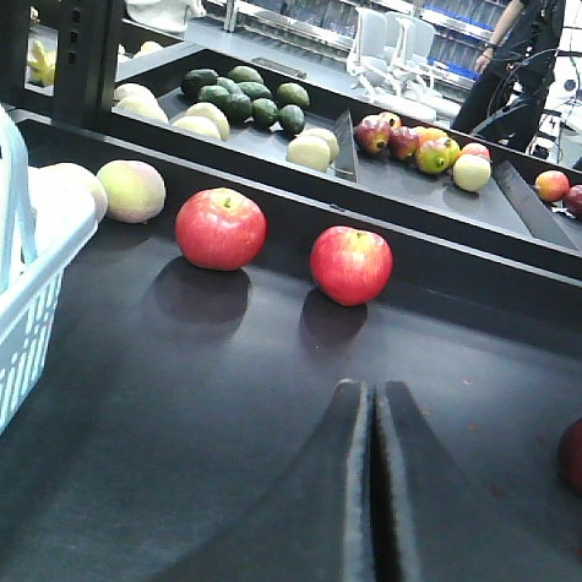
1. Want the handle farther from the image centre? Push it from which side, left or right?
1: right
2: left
1
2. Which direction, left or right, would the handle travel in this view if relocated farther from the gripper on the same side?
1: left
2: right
1
